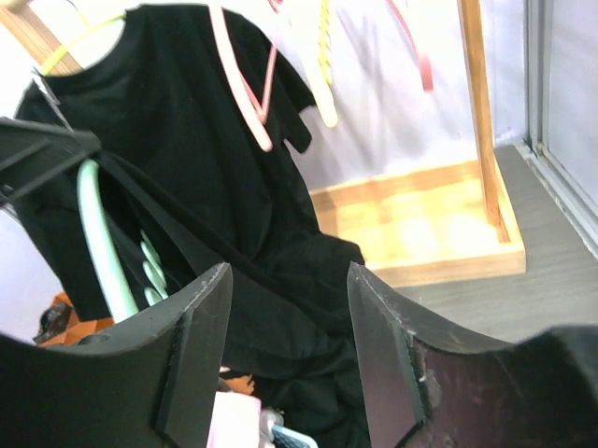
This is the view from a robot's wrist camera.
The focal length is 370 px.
[INFO] the wooden rod near (x=478, y=56) distance along gripper axis: 0.326 meters
[INFO] lateral gap to the wooden rod near (x=478, y=56): right by 0.208 meters
